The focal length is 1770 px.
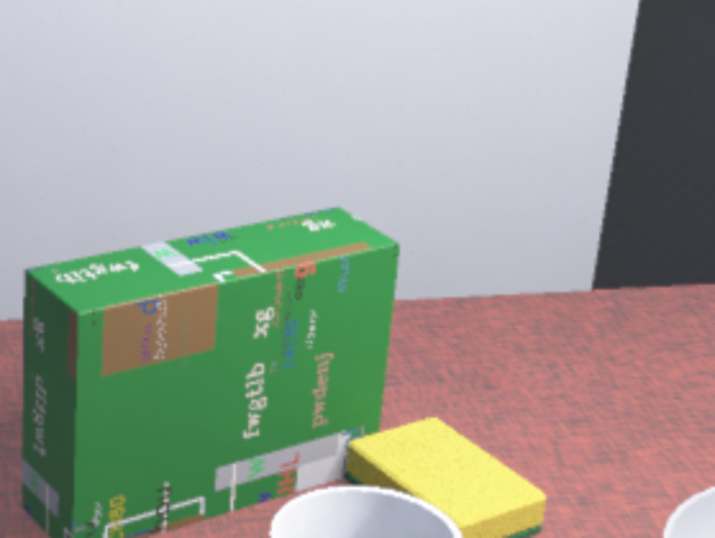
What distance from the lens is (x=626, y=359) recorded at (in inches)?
49.56

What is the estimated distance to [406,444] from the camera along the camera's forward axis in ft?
3.50

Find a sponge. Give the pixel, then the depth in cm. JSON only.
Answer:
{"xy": [449, 482], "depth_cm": 103.0}

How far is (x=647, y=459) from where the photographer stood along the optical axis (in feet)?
3.71

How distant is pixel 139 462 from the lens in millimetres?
970

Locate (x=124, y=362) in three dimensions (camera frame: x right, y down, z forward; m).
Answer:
(-0.124, 0.050, 0.936)

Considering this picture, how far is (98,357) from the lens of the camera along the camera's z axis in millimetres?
925

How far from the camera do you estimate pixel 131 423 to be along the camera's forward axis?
0.96 m

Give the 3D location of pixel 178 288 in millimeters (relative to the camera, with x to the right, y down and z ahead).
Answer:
(-96, 10, 944)

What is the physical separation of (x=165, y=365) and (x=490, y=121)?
2.461 feet

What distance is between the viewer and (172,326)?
3.108ft

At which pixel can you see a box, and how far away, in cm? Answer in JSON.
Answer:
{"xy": [201, 375], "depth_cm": 97.3}

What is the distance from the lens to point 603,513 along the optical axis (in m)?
1.07
